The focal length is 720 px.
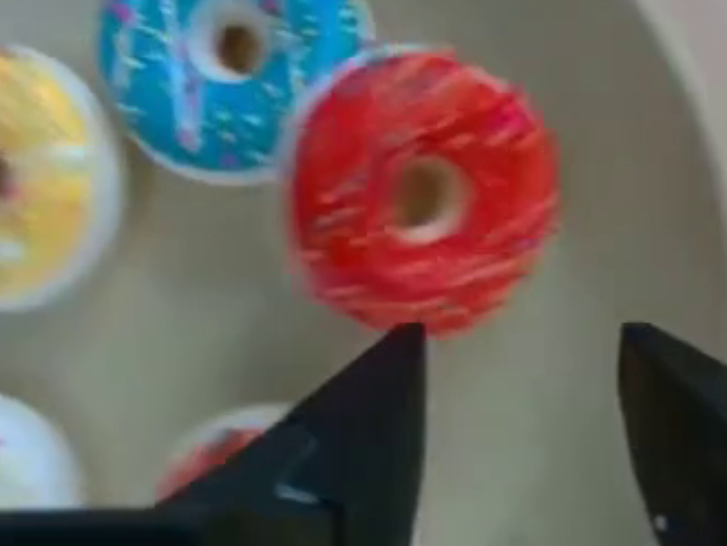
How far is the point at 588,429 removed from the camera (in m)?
0.133

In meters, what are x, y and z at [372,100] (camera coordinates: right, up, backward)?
(0.002, 0.028, -0.117)

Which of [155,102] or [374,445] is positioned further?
[155,102]

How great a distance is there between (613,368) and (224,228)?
8.0 cm

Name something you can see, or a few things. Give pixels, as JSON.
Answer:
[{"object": "reddish ring", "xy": [219, 443]}]

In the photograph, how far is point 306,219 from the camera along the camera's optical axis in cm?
12.1

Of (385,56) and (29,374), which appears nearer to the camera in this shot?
(385,56)

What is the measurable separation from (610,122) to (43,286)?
0.112 m

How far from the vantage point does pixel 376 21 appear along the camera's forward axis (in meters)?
0.134

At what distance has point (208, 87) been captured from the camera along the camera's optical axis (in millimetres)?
127

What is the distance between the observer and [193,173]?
0.133 meters

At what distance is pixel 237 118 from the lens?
0.414 feet

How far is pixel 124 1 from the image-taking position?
12.9cm

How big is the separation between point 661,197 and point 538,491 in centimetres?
6.1

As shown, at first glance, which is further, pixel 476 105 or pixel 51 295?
pixel 51 295

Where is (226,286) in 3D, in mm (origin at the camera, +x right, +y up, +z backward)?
(-26, -2, -148)

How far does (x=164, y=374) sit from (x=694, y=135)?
4.53 inches

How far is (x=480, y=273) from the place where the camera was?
120mm
